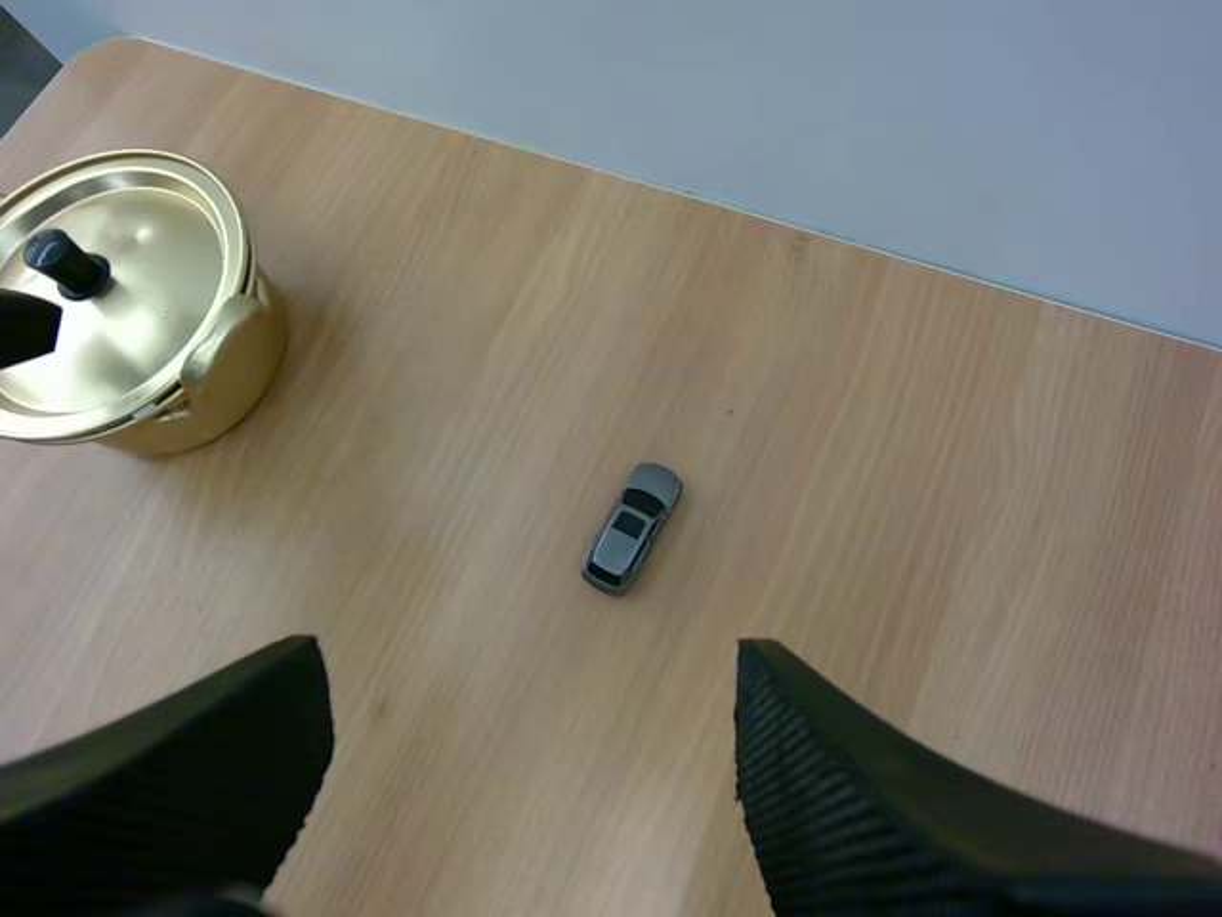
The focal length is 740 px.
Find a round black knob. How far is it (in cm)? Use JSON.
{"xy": [83, 276], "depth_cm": 35.5}
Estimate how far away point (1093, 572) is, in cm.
33.8
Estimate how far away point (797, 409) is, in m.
0.383
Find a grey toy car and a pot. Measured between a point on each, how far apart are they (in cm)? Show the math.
Grey toy car: at (642, 511), depth ≈ 35.2 cm
Pot: at (128, 239), depth ≈ 37.9 cm
Difference across the image ≈ 29.9 cm
Depth difference = 37.9 - 35.2 = 2.7 cm
Straight-line distance = sqrt(difference across the image^2 + depth difference^2) = sqrt(29.9^2 + 2.7^2) = 30.0 cm
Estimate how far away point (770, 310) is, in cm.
40.5
